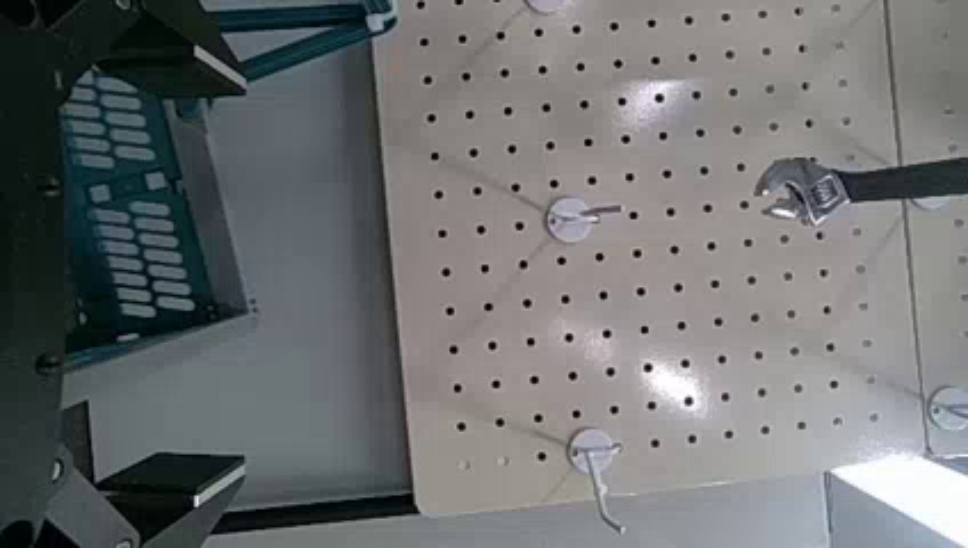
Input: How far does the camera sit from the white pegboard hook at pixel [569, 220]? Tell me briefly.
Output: That's 369 millimeters.
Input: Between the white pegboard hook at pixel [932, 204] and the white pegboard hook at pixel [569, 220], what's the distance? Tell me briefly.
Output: Approximately 285 millimeters.
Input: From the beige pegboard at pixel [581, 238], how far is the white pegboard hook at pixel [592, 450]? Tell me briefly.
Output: Straight line: 161 millimeters.
